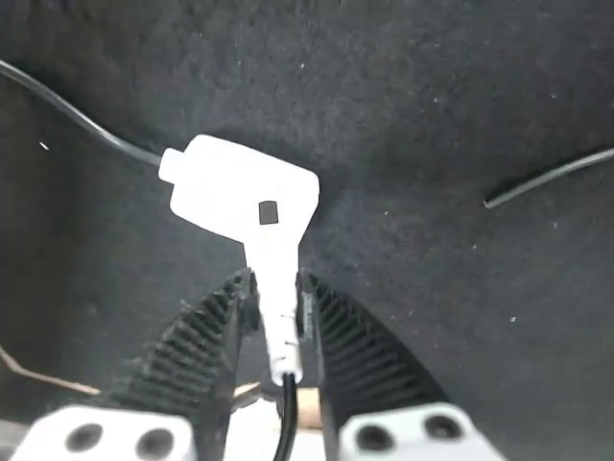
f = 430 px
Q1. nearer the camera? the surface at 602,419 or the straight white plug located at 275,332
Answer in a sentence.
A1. In this photo, of the surface at 602,419 and the straight white plug located at 275,332, the one closer to the camera is the straight white plug located at 275,332.

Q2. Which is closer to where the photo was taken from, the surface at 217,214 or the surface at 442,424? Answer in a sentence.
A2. Comparing how far the surface at 217,214 and the surface at 442,424 are from the camera, the nearer is the surface at 442,424.

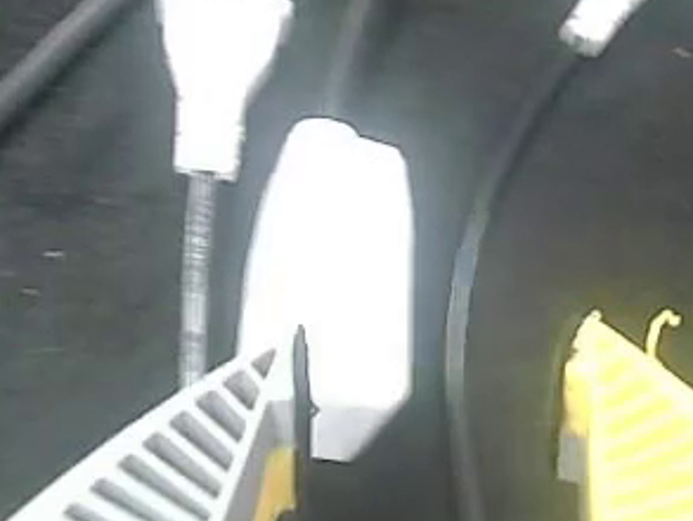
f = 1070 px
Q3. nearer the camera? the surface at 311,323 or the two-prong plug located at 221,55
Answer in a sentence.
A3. In this photo, of the surface at 311,323 and the two-prong plug located at 221,55, the one closer to the camera is the surface at 311,323.

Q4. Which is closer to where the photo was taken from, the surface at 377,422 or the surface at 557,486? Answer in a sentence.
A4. Comparing how far the surface at 377,422 and the surface at 557,486 are from the camera, the nearer is the surface at 377,422.

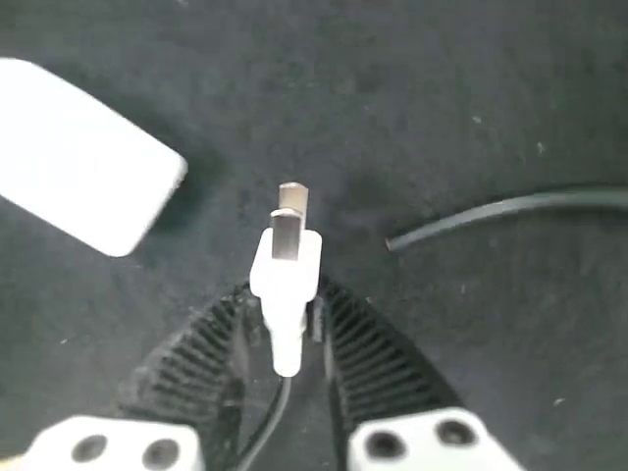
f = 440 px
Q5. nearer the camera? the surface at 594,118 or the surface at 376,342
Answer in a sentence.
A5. In this photo, of the surface at 594,118 and the surface at 376,342, the one closer to the camera is the surface at 376,342.

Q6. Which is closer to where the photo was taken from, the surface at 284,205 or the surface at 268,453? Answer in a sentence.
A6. Comparing how far the surface at 284,205 and the surface at 268,453 are from the camera, the nearer is the surface at 284,205.

